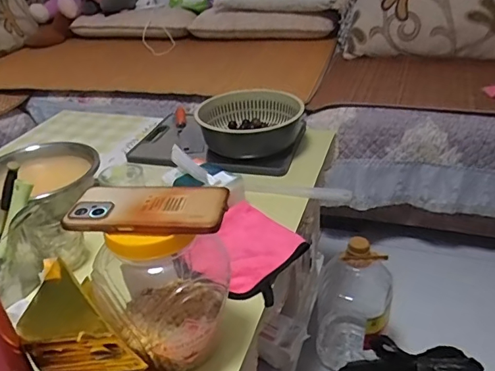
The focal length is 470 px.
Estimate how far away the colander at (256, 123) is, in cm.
97.8
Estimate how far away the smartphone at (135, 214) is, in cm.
48.3
